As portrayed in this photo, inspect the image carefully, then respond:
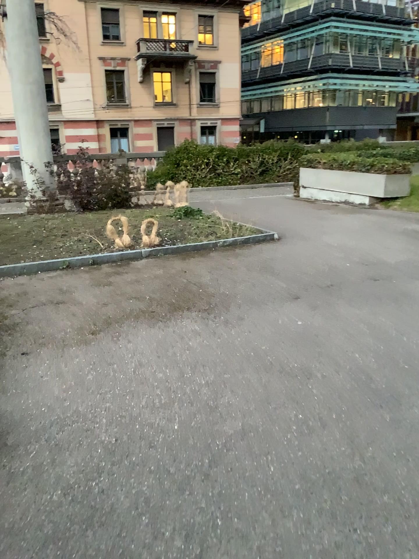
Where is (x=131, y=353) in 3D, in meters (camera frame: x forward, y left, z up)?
(3.08, 0.52, -0.53)

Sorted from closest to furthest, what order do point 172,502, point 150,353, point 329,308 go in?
point 172,502 → point 150,353 → point 329,308

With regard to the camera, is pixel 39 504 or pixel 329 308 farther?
pixel 329 308

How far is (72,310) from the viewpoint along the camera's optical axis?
3832mm

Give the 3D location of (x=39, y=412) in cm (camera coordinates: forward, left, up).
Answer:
(247, 90, -74)

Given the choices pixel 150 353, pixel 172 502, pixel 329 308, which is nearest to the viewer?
pixel 172 502

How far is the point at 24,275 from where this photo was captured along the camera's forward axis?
4766mm

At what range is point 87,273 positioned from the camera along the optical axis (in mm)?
4773

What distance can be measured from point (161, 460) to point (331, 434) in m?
0.81

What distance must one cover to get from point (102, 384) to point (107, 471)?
74 cm

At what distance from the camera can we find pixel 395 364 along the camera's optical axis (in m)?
2.79

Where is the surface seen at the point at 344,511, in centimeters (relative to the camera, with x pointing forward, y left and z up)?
(177, -52, -91)

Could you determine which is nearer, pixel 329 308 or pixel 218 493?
pixel 218 493

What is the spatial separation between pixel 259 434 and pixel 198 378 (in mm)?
625

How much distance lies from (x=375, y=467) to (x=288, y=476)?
15.0 inches

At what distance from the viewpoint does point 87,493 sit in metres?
1.91

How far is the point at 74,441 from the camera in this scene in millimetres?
2232

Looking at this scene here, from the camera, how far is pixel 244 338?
3229 mm

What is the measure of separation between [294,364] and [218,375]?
1.58ft

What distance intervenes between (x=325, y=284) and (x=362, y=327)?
907 mm

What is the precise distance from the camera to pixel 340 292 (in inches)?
156

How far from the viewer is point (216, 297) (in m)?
4.00
